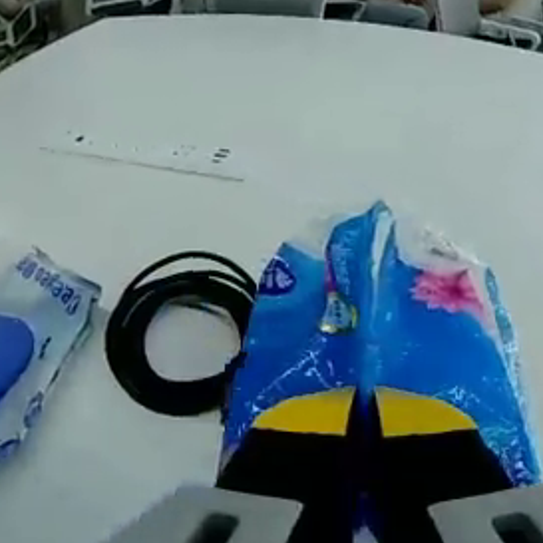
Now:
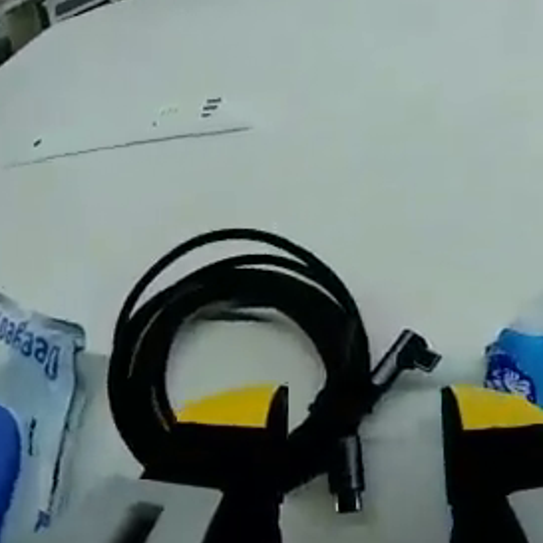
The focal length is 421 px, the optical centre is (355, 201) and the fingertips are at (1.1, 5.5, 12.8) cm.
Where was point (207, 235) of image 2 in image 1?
[196, 253]
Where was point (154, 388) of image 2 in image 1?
[139, 338]
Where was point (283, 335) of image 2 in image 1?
[224, 325]
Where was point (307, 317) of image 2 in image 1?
[239, 318]
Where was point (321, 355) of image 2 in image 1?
[240, 341]
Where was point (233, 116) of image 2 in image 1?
[237, 168]
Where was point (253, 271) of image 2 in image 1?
[219, 283]
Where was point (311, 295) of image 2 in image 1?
[246, 305]
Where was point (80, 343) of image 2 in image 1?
[96, 296]
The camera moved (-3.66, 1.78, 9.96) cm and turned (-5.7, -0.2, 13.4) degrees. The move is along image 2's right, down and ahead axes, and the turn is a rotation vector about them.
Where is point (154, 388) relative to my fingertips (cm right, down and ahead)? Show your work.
In image 1: (139, 338)
Lens distortion: too large to triangulate
Depth ≈ 14.4 cm
Right of the camera ≈ -8.2 cm
Down from the camera ≈ 7.6 cm
Offset = (right, down, depth) - fingertips = (-8.2, 7.6, 14.4) - (1.1, 5.5, 12.8) = (-9.3, 2.1, 1.6) cm
Between the fingers? no
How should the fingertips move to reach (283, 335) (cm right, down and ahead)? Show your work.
In image 1: (224, 325)
Lens distortion: too large to triangulate
Depth ≈ 16.8 cm
Right of the camera ≈ -3.0 cm
Down from the camera ≈ 5.6 cm
Offset = (right, down, depth) - fingertips = (-3.0, 5.6, 16.8) - (1.1, 5.5, 12.8) = (-4.1, 0.1, 4.0) cm
Between the fingers? no
